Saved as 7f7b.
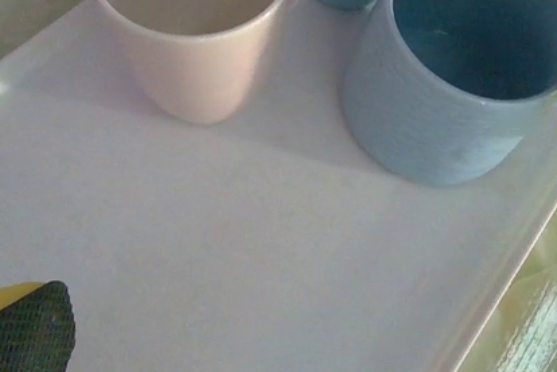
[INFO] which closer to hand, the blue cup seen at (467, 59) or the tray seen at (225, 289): the tray
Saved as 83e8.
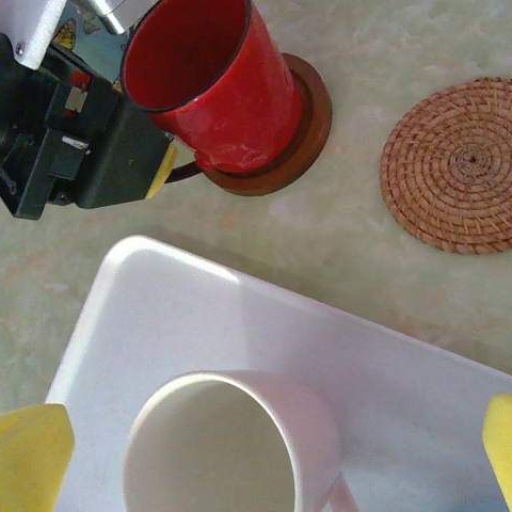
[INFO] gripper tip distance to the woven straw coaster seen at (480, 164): 20.9 centimetres
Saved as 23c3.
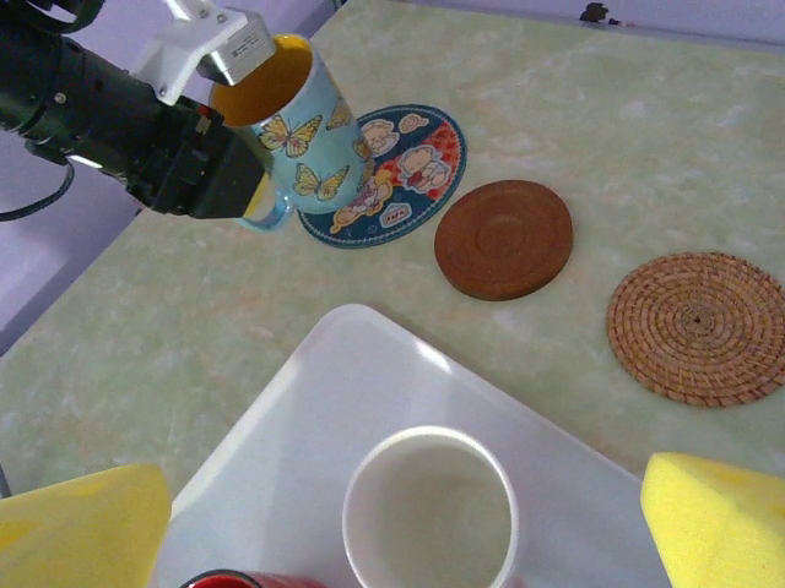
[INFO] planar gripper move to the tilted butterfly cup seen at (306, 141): left 6.3 centimetres, then up 3.1 centimetres
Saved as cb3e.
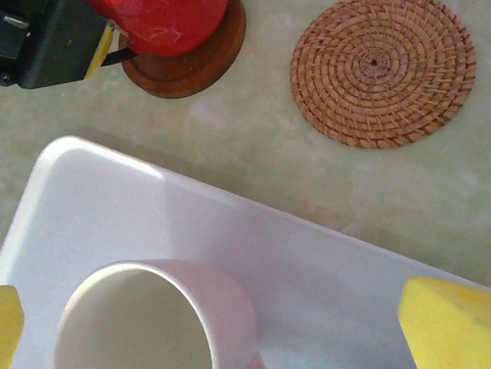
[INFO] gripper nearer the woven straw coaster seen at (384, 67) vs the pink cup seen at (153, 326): the pink cup
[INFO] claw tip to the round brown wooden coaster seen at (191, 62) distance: 22.0 centimetres
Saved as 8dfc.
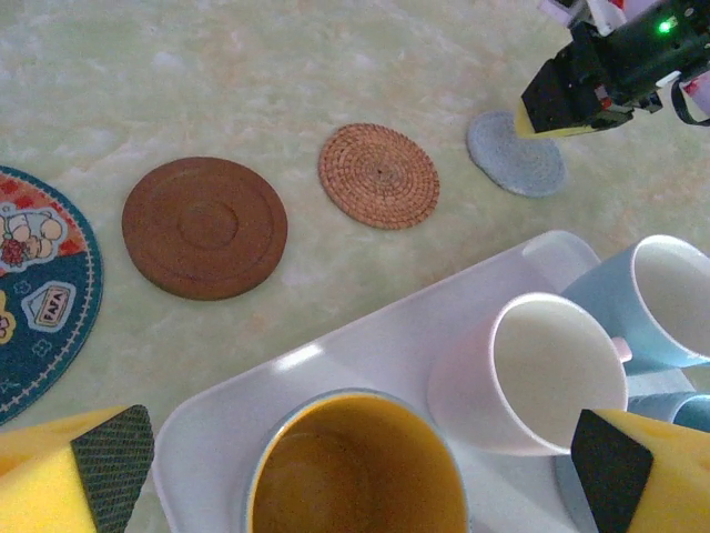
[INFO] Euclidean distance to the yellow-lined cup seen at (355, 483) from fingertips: 18.8 centimetres
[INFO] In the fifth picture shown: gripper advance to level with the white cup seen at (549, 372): 13.3 centimetres
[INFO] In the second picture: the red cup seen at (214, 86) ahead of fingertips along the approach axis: 15.2 centimetres
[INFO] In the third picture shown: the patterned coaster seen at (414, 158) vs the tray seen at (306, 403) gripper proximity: the tray
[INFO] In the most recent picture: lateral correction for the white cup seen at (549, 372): right
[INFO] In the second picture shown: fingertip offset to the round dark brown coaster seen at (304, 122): right 2.2 centimetres, then up 3.7 centimetres, then forward 22.4 centimetres
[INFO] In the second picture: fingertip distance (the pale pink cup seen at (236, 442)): 15.7 centimetres
